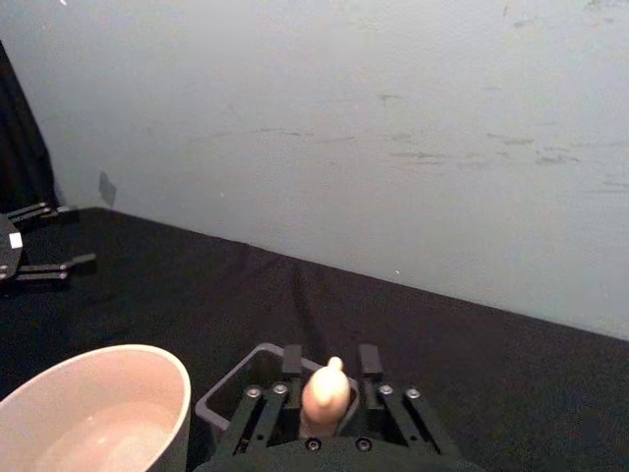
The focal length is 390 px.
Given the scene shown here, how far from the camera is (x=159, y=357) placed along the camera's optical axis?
0.943ft

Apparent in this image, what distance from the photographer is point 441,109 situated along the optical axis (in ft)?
1.24

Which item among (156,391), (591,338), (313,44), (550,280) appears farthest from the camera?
(313,44)

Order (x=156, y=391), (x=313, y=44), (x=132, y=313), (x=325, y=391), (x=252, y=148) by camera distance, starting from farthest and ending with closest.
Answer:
(x=252, y=148), (x=132, y=313), (x=313, y=44), (x=156, y=391), (x=325, y=391)

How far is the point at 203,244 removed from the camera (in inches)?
24.26

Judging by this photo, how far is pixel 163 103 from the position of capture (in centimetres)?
59.3

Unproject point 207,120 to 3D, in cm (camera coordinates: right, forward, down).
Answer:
(-15.1, 55.6, -16.7)

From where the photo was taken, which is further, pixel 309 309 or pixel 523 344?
pixel 309 309

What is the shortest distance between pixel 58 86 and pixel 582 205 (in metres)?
0.86

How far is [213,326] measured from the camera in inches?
16.81

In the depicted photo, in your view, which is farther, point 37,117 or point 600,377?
point 37,117

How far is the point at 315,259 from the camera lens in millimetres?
548

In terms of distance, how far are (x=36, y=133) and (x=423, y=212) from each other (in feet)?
2.81

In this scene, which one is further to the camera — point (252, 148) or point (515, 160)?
point (252, 148)

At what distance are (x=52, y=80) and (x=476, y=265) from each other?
81.9 cm

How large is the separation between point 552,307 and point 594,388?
0.10m

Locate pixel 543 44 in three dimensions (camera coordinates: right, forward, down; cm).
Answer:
(19.0, 31.5, -15.8)

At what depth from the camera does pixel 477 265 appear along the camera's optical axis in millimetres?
423

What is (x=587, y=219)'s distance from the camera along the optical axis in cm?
34.9

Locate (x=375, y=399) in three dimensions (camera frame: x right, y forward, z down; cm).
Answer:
(2.2, 13.3, 5.6)

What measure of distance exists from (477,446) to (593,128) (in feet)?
0.90

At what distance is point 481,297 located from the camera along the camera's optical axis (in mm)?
435

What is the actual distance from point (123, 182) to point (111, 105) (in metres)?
0.15
